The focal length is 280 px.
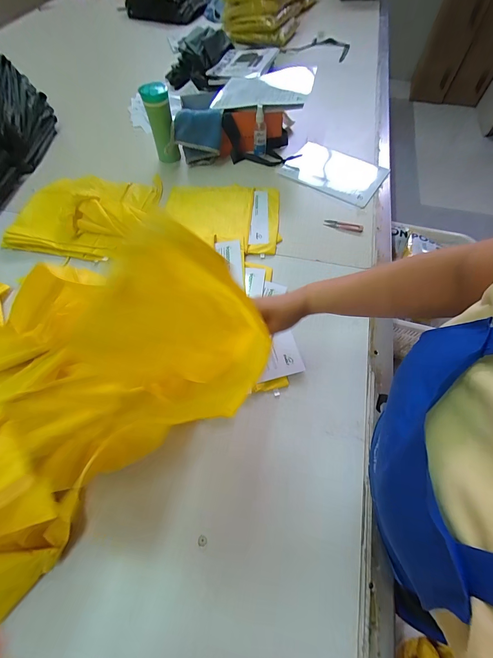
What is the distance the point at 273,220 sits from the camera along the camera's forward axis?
74.6 centimetres

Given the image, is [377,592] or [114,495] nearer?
[377,592]

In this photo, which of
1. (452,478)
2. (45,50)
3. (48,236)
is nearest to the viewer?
(452,478)

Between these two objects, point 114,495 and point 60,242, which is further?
point 60,242

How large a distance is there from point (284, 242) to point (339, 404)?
430mm

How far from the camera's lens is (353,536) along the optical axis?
433mm

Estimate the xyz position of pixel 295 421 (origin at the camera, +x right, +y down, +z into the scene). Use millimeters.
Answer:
(92, 174, 518)

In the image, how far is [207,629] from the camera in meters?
0.367

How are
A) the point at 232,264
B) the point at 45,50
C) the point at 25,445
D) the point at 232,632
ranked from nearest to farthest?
the point at 25,445 → the point at 232,632 → the point at 232,264 → the point at 45,50

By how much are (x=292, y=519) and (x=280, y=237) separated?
620mm

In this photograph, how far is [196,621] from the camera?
1.224 ft

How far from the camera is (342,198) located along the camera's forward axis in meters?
0.814

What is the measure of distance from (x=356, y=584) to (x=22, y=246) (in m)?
1.004

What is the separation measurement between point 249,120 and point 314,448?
903mm

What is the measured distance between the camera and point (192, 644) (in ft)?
1.165

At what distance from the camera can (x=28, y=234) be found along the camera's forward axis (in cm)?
72.7

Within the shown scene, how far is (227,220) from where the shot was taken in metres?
0.743

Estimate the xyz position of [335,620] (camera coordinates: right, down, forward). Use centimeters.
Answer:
(12.2, 40.0, 37.8)

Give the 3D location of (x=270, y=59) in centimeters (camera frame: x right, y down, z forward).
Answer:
(11.0, -123.4, 126.0)

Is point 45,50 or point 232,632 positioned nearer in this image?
point 232,632

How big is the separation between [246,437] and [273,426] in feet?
0.179

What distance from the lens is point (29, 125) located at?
887 millimetres

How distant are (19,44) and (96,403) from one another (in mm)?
1810
